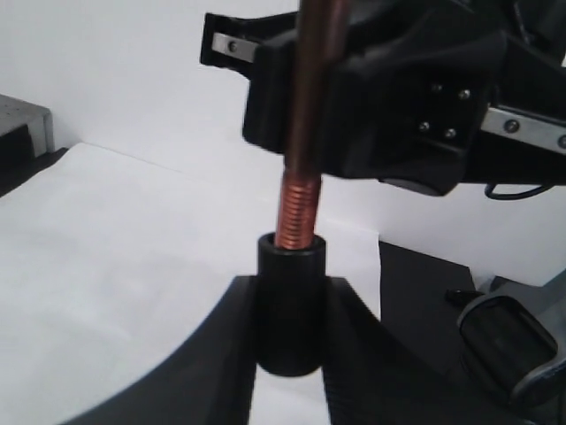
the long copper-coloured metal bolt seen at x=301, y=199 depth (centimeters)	10.3
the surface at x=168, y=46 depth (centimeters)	64.4
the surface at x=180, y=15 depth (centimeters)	61.7
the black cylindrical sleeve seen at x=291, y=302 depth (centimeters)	10.4
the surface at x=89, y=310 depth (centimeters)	52.1
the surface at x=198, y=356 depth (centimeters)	7.8
